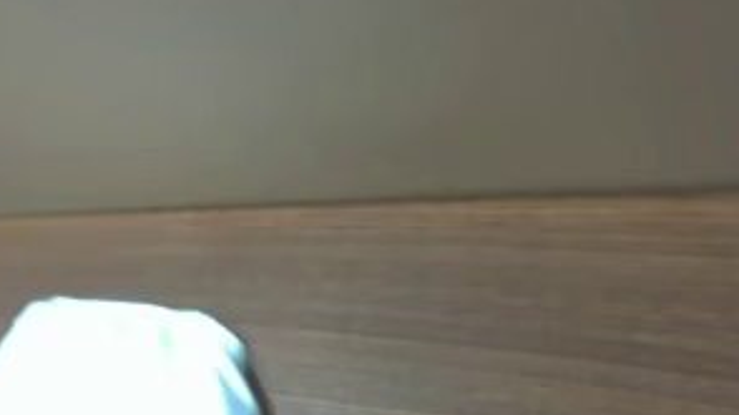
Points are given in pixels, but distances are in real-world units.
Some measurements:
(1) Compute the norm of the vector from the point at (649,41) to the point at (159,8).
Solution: 9.4 inches
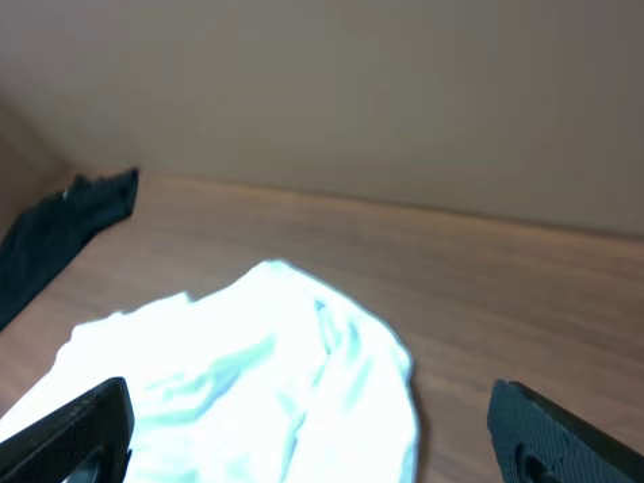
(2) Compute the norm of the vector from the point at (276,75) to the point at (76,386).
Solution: 15.7 inches
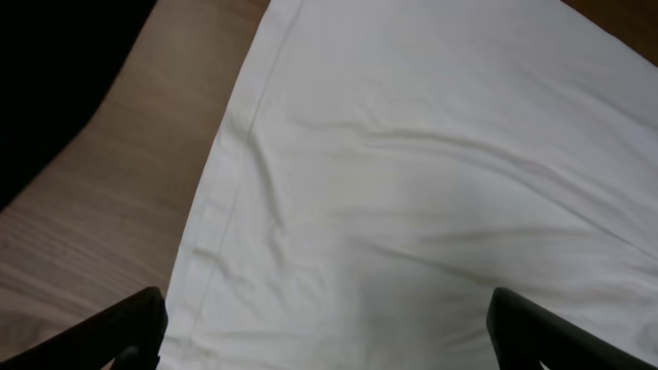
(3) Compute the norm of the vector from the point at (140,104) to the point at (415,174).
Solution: 10.3 inches
